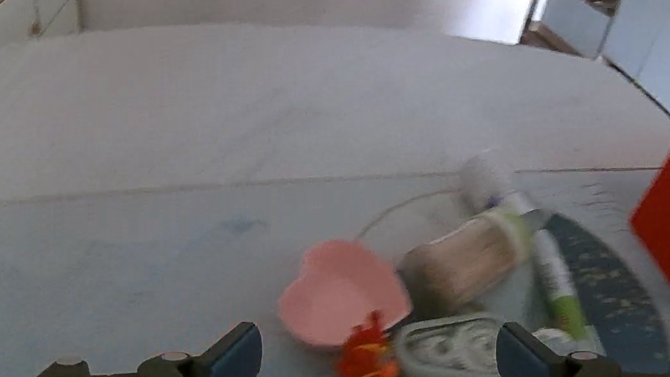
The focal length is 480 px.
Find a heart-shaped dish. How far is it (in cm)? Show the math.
Pixel: (343, 294)
Opposite edges: (278, 313), (395, 271)
Size in pixels = sqrt((395 - 278)^2 + (313 - 271)^2) = 124 px
Physical size: about 7.2 cm
Distance = focal length * physical size / size in pixels = 480 * 7.2 / 124 = 27.9 cm
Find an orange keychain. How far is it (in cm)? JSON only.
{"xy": [365, 365], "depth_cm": 22.5}
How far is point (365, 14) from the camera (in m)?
1.197
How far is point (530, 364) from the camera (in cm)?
11.0
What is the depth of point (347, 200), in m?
0.367
